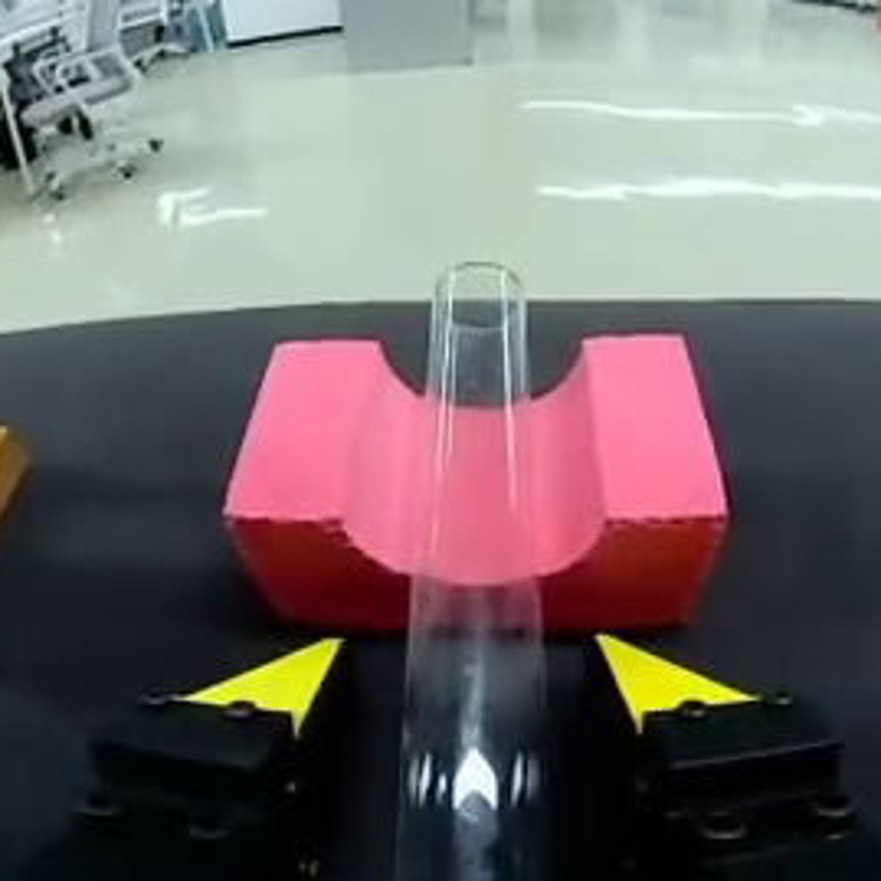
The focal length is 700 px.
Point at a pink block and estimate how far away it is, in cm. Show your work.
Location: (329, 515)
Edges: (230, 490), (718, 481)
Apparent size = sqrt((718 - 230)^2 + (490 - 481)^2) = 488 px
Real size: about 7.9 cm
Distance = focal length * real size / apparent size = 700 * 7.9 / 488 = 11.3 cm
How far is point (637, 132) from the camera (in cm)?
255.4
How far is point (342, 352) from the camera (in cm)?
13.2
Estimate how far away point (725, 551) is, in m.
0.137
